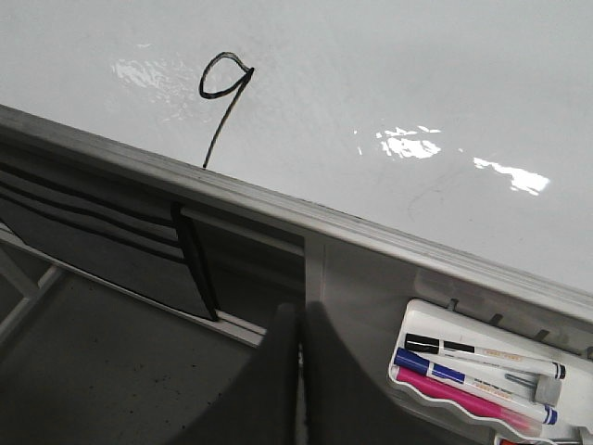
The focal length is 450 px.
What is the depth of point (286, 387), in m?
0.08
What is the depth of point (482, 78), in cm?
29.2
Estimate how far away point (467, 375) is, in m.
0.42
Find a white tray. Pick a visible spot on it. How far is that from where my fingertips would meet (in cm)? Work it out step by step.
Where the fingertips would meet: pixel (302, 335), depth ≈ 11.7 cm
White tray: pixel (422, 311), depth ≈ 44.6 cm
Ahead = object depth - fingertip depth = 44.6 - 11.7 = 32.9 cm
Right of the fingertips ≈ 11.9 cm
Down from the fingertips ≈ 6.4 cm
Total distance = √(ahead² + right² + down²) = √(32.9² + 11.9² + 6.4²) = 35.6 cm
